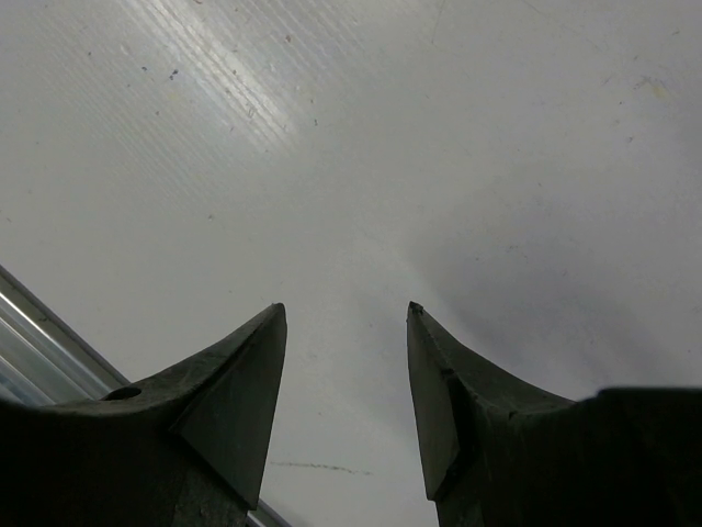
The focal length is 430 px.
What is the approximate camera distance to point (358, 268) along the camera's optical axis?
236 millimetres

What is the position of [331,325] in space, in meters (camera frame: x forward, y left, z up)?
(0.251, 0.016, -0.037)

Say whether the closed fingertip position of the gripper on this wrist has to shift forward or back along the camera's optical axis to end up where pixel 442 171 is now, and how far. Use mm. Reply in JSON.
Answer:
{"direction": "forward", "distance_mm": 62}

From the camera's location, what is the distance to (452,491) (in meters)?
0.079

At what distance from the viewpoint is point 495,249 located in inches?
8.65

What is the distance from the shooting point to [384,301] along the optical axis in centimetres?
24.0

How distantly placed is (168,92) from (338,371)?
0.593ft

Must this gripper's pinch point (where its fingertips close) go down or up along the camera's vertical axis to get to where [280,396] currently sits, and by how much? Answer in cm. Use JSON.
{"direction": "down", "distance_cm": 6.8}

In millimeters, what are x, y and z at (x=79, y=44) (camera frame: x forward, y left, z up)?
(220, 145, 112)

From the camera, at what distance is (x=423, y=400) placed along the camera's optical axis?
0.107 metres

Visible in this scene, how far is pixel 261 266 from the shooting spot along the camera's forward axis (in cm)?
24.6

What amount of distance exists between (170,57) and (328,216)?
112mm

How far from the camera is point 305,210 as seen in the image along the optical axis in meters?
0.230

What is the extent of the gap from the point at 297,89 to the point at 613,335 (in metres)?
0.205

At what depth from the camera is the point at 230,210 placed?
0.778 feet

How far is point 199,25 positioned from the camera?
207 mm

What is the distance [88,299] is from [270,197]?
14.7 centimetres

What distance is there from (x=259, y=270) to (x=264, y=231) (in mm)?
24

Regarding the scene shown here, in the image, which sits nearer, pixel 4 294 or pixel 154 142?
pixel 154 142

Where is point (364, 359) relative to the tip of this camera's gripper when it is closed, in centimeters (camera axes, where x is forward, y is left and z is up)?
(10.6, -0.8, -4.0)

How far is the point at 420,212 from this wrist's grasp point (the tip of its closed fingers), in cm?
9.0

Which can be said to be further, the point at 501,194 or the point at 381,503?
the point at 381,503

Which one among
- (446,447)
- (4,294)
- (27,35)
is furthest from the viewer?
(4,294)

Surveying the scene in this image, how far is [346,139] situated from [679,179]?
15.6 centimetres

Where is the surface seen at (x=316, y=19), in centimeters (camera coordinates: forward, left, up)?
(19.8, 2.0, 11.2)

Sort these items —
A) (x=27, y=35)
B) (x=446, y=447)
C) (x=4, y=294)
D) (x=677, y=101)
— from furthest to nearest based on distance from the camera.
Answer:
(x=4, y=294) > (x=27, y=35) > (x=677, y=101) > (x=446, y=447)

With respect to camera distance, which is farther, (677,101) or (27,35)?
(27,35)
